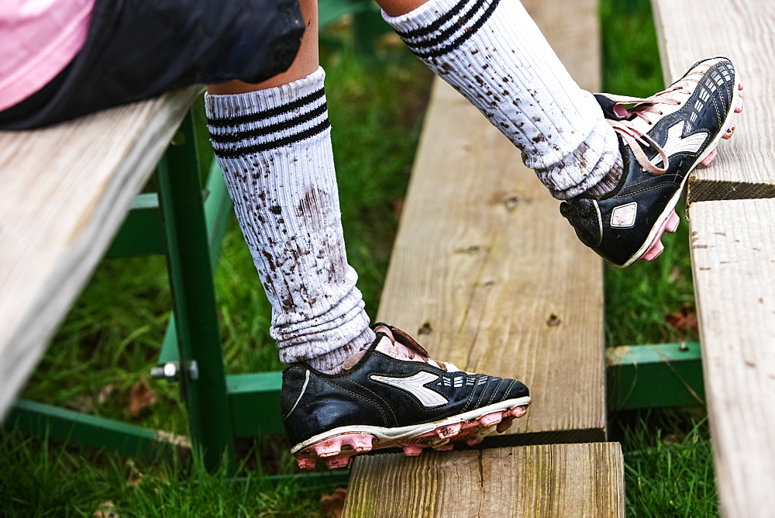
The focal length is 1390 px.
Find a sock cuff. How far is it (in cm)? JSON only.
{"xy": [266, 116], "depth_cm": 125.4}
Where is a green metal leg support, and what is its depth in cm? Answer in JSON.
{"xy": [195, 300], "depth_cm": 163.7}
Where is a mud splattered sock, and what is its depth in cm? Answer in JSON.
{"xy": [291, 217], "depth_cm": 128.0}
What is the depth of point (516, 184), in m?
1.96
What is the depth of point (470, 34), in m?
1.25
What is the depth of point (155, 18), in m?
1.09
